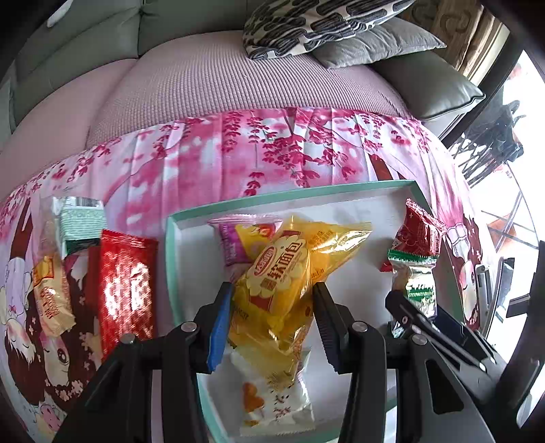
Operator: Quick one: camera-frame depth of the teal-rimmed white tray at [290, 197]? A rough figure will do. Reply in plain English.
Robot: The teal-rimmed white tray at [290, 197] sits about 19 cm away.
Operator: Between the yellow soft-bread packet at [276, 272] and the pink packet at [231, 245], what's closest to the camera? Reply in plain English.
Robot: It looks like the yellow soft-bread packet is nearer.
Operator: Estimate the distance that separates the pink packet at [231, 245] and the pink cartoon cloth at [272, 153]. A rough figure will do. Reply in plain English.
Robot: Somewhere around 14 cm.
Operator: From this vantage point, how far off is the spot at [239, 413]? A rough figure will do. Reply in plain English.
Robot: The spot at [239, 413] sits about 13 cm away.
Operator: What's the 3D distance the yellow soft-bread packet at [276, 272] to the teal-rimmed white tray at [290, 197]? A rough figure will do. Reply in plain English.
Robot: About 11 cm apart.
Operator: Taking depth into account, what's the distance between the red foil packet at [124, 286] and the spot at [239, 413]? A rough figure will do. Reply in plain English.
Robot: approx 15 cm
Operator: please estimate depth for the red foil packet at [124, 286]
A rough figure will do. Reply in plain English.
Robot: About 14 cm from the camera.
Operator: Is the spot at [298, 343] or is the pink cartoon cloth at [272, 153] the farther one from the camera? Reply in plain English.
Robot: The more distant is the pink cartoon cloth at [272, 153].
